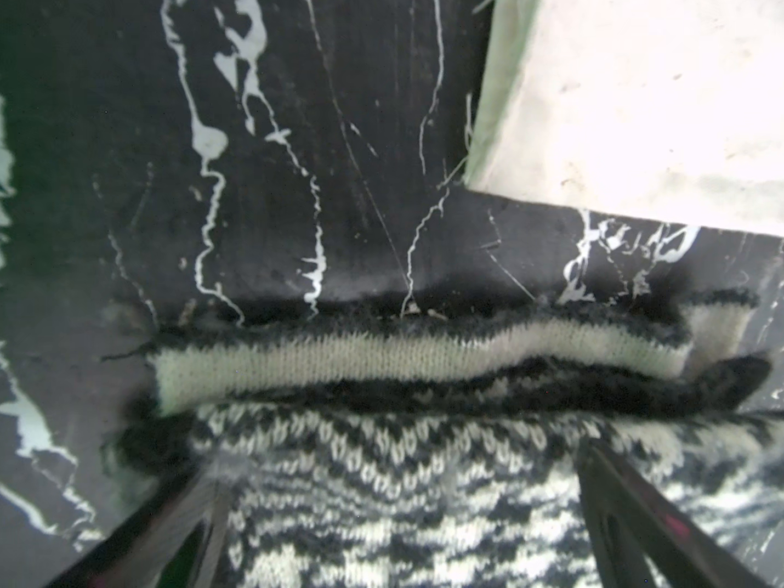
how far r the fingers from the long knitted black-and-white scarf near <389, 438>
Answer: 0.6 inches
